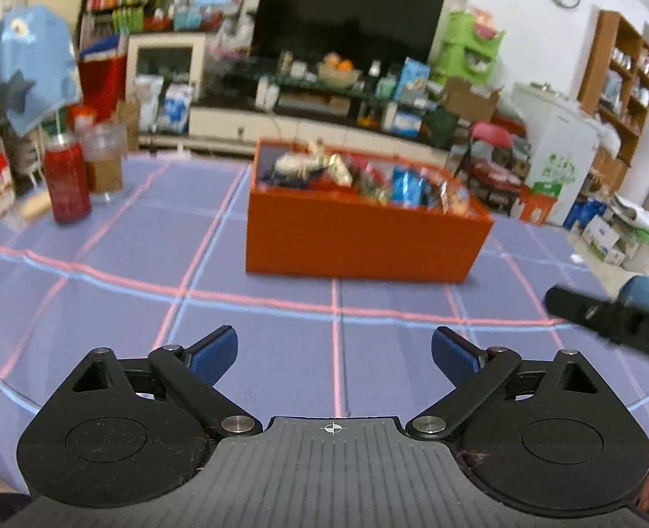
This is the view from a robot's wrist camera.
Prompt: Quick one: depth of the spot at <66, 182>? Report lengths in m. Round it.
Response: 0.32 meters

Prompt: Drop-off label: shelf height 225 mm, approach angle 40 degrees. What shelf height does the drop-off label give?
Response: The label gives a shelf height of 225 mm.

Prompt: Would the orange box at <361, 239> be farther from the viewpoint than the spot at <121, 443>?
Response: yes

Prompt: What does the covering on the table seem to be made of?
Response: It seems to be made of fabric.

Prompt: How long would a straight line from the spot at <223, 360> to the spot at <121, 443> be? Report lengths in m. Round it.
Response: 0.07 meters

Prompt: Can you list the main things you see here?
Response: Orange box of small packets, jars, checked tablecloth, television, chair, shelves, gripper

Prompt: For the log: distance between the spot at <66, 182> and the orange box at <361, 239>? Report lengths in m. Round it.
Response: 0.39 meters

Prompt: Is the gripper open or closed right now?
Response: It's open.

